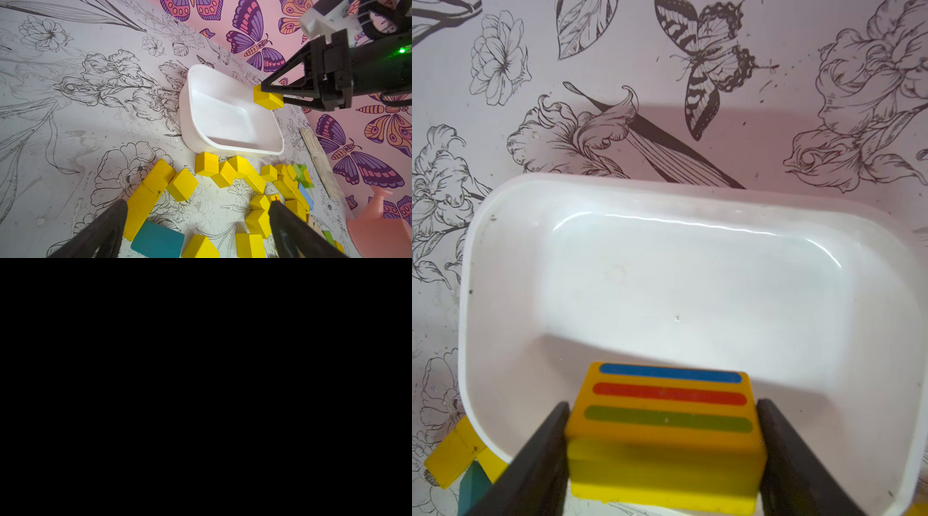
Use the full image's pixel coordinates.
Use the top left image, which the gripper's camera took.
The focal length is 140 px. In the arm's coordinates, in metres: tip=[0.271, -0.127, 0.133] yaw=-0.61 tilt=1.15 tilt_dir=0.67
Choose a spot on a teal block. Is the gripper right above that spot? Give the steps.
Teal block: pixel (157, 241)
Where the gripper would land: (147, 219)
Error right in the picture ~ 0.011 m
Error up in the picture ~ -0.021 m
Picture right, in the arm's axes = (cos(yaw), sin(yaw)) = (cos(-0.61), sin(-0.61)) = (0.820, -0.573)
Picture up, in the arm's axes = (-sin(yaw), cos(yaw)) = (0.573, 0.820)
Move = error right * picture right + error up * picture up = 0.011 * (0.820, -0.573) + (-0.021) * (0.573, 0.820) = (-0.003, -0.024) m
New position = tip + move = (0.271, -0.127) + (-0.003, -0.024) = (0.268, -0.151) m
Distance to move = sqrt((-0.003)**2 + (-0.024)**2) = 0.024 m
Lined up (within 0.02 m)? 0.024 >= 0.02, so no
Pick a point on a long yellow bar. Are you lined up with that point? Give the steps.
Long yellow bar: pixel (147, 196)
Where the gripper would land: (147, 219)
Error right in the picture ~ -0.007 m
Error up in the picture ~ 0.023 m
Picture right, in the arm's axes = (cos(yaw), sin(yaw)) = (cos(-0.61), sin(-0.61)) = (0.820, -0.573)
Picture up, in the arm's axes = (-sin(yaw), cos(yaw)) = (0.573, 0.820)
Move = error right * picture right + error up * picture up = -0.007 * (0.820, -0.573) + 0.023 * (0.573, 0.820) = (0.007, 0.023) m
New position = tip + move = (0.271, -0.127) + (0.007, 0.023) = (0.278, -0.104) m
Distance to move = sqrt(0.007**2 + 0.023**2) = 0.024 m
Lined up (within 0.02 m)? 0.024 >= 0.02, so no
